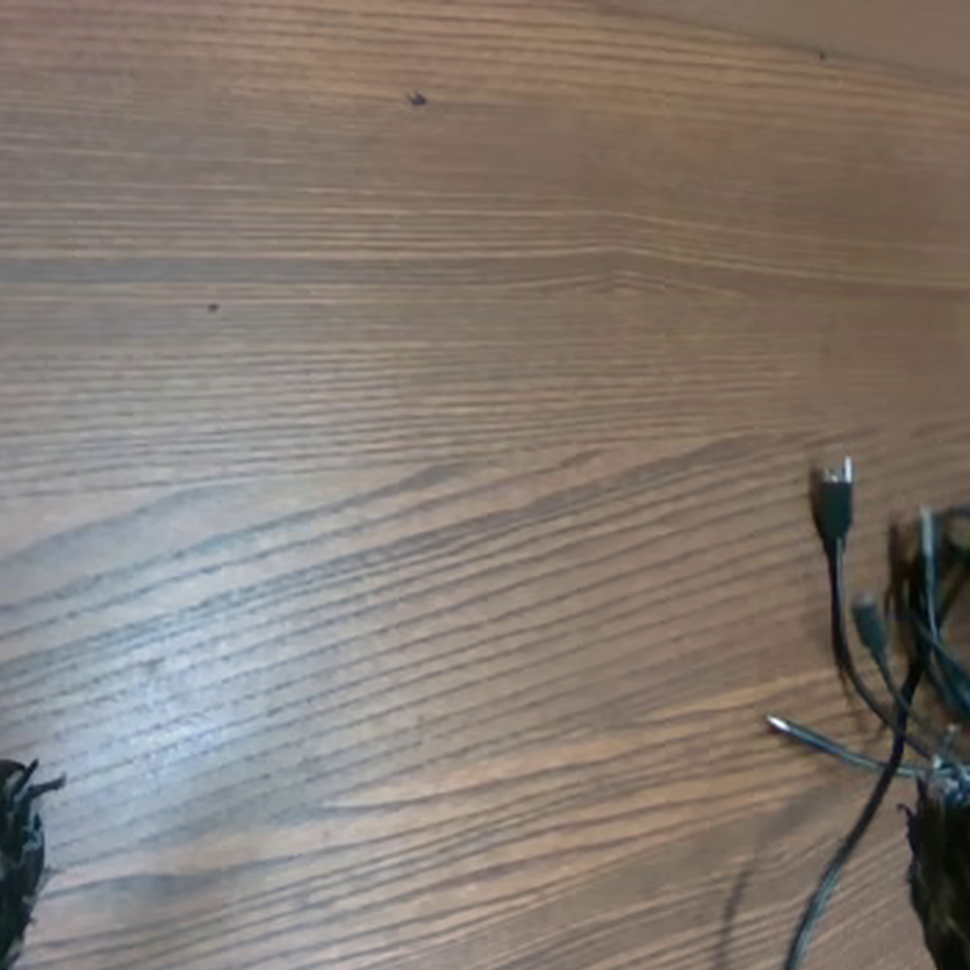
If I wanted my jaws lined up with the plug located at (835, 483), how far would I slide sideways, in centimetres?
right: 18 centimetres

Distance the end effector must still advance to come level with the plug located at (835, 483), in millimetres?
360 millimetres

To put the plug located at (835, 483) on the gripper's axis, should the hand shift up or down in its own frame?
down

